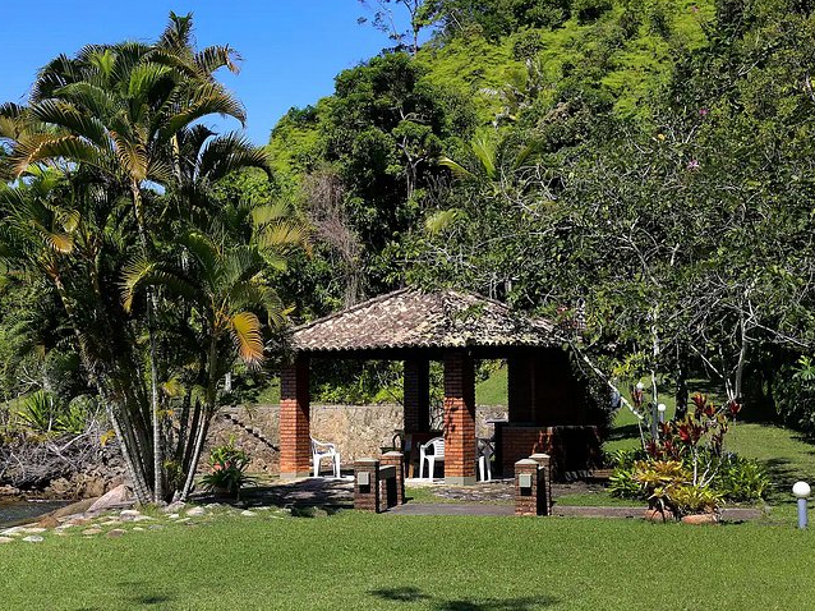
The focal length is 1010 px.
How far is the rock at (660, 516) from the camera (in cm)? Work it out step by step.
Edges: (643, 514), (676, 518)
Real size ≈ 41.5 cm
Size in pixels = sqrt((676 - 643)^2 + (518 - 514)^2) = 33 px
Depth = focal length * real size / size in pixels = 1010 * 41.5 / 33 = 1270.2 cm
